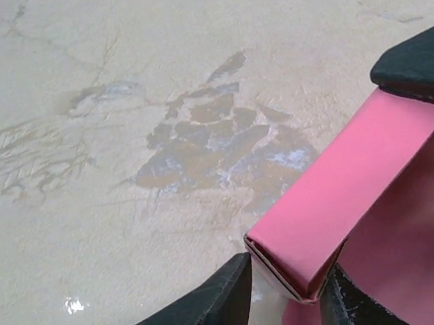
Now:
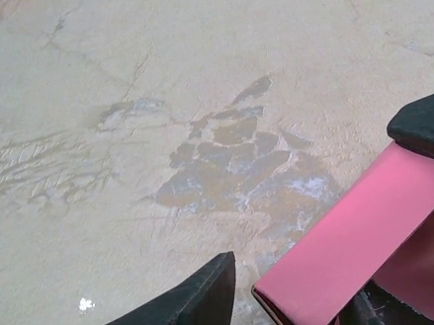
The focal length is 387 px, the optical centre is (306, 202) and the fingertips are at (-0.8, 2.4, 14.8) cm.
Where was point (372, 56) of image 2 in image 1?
[346, 26]
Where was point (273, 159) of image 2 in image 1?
[252, 134]
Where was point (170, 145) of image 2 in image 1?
[146, 127]
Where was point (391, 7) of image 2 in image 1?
out of view
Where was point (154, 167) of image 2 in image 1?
[131, 150]
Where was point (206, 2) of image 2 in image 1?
out of view
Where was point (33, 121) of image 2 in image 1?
[0, 110]
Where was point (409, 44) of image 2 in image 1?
[383, 13]
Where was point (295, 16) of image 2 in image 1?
out of view
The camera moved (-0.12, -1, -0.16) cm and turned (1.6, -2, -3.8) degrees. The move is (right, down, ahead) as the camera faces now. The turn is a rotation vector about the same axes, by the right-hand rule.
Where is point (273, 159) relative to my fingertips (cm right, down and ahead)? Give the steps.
In image 1: (252, 134)
Lens distortion: small
With the camera's turn undone = (252, 134) rotated by (-1.6, 2, 3.8) degrees = (270, 142)
Shift in y = 142 - 159 = -17 px
Pixels from centre = 142 - 202 = -60 px
Depth = (focal length * move down - pixels from centre * move ahead) / shift = (387 * (-1) - (-60) * (-0.16)) / (-17) = (-387 - 9.6) / (-17) = -396.6 / (-17) = 23.3 cm
Right of the camera = (x - centre x) * depth / focal length = (273 - 306) * 23.3 / 387 = -2.0 cm
Down from the camera = (y - centre y) * depth / focal length = (159 - 202) * 23.3 / 387 = -2.6 cm
From the fingertips = (right, down, depth) - fingertips = (-2.0, -2.6, 23.3) - (-0.8, 2.4, 14.8) = (-1.2, -5.0, 8.5) cm
Would the fingertips close on that exact spot? no
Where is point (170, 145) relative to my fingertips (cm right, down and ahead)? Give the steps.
In image 1: (146, 127)
Lens distortion: small
With the camera's turn undone = (146, 127) rotated by (-1.6, 2, 3.8) degrees = (167, 129)
Shift in y = 129 - 145 = -16 px
Pixels from centre = 129 - 202 = -73 px
Depth = (focal length * move down - pixels from centre * move ahead) / shift = (387 * (-1) - (-73) * (-0.16)) / (-16) = (-387 - 11.68) / (-16) = -398.68 / (-16) = 24.9 cm
Right of the camera = (x - centre x) * depth / focal length = (170 - 306) * 24.9 / 387 = -8.8 cm
Down from the camera = (y - centre y) * depth / focal length = (145 - 202) * 24.9 / 387 = -3.7 cm
From the fingertips = (right, down, depth) - fingertips = (-8.8, -3.7, 24.9) - (-0.8, 2.4, 14.8) = (-8.0, -6.1, 10.1) cm
Would the fingertips close on that exact spot? no
